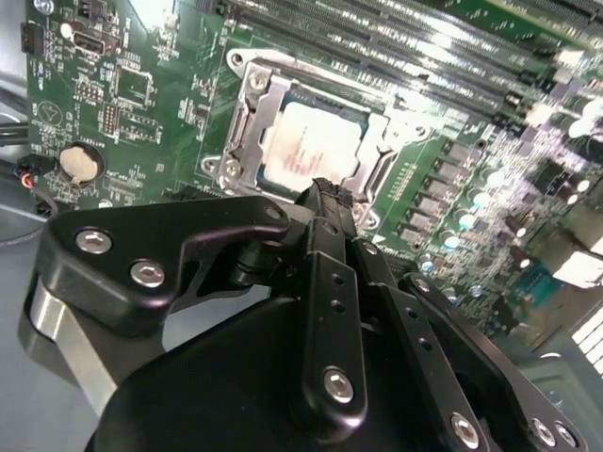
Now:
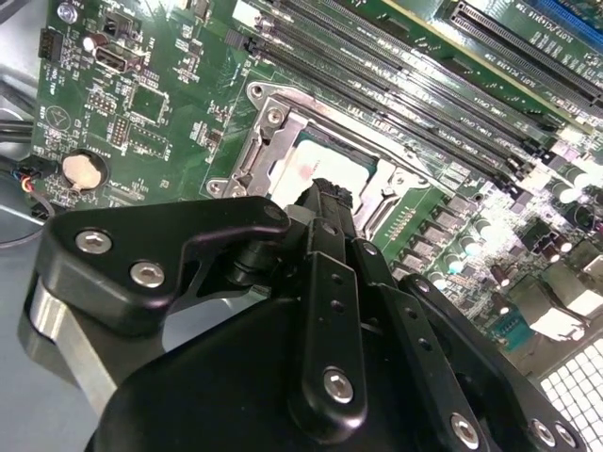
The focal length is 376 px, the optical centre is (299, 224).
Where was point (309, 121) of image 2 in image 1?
[293, 83]
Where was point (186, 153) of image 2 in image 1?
[176, 133]
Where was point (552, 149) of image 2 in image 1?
[553, 78]
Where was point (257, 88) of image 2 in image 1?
[237, 56]
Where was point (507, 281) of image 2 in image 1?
[523, 230]
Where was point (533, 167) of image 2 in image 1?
[535, 101]
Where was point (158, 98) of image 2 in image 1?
[142, 80]
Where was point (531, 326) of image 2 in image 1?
[555, 275]
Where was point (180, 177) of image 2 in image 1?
[174, 159]
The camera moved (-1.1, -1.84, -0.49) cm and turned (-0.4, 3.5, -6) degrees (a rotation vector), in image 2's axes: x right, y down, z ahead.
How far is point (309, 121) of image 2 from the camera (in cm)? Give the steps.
Match in image 1: (293, 83)
Lens distortion: small
With the camera's turn undone = (293, 83) rotated by (0.4, -3.5, 6) degrees = (285, 79)
Disparity in y = 79 - 121 = -42 px
Pixels from centre = 79 - 224 = -145 px
Depth = (focal length × move down - pixels from centre × move ahead) / disparity = (376 × (-1.84) - (-145) × (-0.49)) / (-42) = (-691.84 - 71.05) / (-42) = -762.89 / (-42) = 18.2 cm
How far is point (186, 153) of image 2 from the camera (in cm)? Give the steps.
Match in image 1: (176, 133)
Lens distortion: small
With the camera's turn undone = (176, 133) rotated by (0.4, -3.5, 6) degrees = (160, 114)
Disparity in y = 114 - 153 = -39 px
Pixels from centre = 114 - 224 = -110 px
Depth = (focal length × move down - pixels from centre × move ahead) / disparity = (376 × (-1.84) - (-110) × (-0.49)) / (-39) = (-691.84 - 53.9) / (-39) = -745.74 / (-39) = 19.1 cm
